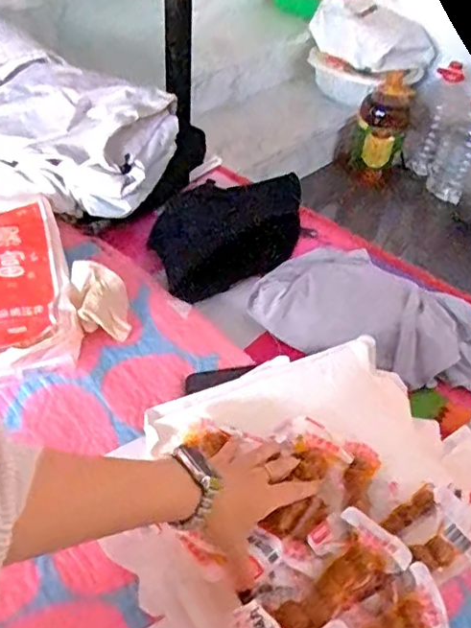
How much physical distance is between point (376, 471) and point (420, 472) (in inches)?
2.07

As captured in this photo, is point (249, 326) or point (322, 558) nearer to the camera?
point (322, 558)

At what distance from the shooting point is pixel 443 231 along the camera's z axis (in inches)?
72.64

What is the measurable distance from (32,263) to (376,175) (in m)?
1.321

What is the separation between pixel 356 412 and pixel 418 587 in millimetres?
205

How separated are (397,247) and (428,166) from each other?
0.279 m

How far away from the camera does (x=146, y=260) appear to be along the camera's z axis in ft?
2.846

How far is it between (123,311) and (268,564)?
14.63 inches

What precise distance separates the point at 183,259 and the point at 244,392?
0.271 m

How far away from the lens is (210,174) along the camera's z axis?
1054 mm

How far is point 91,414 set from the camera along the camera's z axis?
2.151 ft

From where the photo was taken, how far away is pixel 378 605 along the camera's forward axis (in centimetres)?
50.9

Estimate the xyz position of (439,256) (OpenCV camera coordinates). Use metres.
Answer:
(0.661, -0.186, 1.880)

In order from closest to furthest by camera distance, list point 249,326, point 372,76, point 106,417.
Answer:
point 106,417 → point 249,326 → point 372,76

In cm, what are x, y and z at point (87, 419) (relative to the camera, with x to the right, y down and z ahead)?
(-16.3, 11.7, 65.1)

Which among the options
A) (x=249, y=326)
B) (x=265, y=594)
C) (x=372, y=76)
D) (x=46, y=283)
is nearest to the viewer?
(x=265, y=594)

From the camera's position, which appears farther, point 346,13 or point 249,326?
point 346,13

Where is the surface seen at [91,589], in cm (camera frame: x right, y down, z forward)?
(-13.0, 25.0, 53.0)

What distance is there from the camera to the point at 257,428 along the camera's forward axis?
65.8cm

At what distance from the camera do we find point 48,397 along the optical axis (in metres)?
0.659

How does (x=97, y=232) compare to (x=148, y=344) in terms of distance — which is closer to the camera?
(x=148, y=344)

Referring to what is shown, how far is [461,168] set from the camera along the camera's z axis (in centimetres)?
167.6

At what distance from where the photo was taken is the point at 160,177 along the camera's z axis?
936 mm
